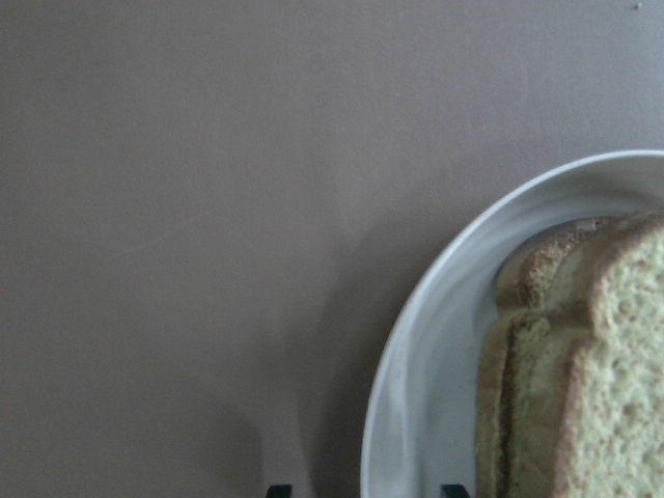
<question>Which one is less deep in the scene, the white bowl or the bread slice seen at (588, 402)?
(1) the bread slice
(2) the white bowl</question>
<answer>(1)</answer>
